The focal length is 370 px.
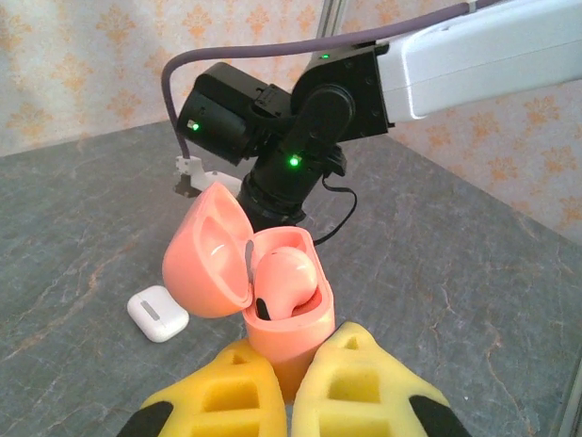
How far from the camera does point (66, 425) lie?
291 mm

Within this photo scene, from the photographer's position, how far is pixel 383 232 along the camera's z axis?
55.7 centimetres

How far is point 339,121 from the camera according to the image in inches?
9.86

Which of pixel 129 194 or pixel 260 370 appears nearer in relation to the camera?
pixel 260 370

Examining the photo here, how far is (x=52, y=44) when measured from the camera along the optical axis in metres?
0.497

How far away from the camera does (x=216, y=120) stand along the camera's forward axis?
0.292 metres

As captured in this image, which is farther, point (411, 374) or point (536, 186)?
point (536, 186)

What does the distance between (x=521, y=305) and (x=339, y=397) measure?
0.530 m

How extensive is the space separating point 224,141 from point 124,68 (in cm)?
40.0

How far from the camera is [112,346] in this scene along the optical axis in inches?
13.62

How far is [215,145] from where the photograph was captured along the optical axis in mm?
303

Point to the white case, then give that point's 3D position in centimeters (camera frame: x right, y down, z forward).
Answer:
(157,313), at (-12.9, 9.2, 35.8)

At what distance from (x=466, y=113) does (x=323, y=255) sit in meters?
0.466

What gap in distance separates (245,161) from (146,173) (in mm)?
162

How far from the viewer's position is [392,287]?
47.6 centimetres

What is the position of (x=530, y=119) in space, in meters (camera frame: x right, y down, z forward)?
(0.430, -0.179, 0.663)

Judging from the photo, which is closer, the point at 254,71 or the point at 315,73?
the point at 315,73

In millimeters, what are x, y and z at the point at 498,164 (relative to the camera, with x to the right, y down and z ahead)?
(408, -106, 726)

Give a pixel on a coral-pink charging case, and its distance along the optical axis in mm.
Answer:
(290,328), 77 mm
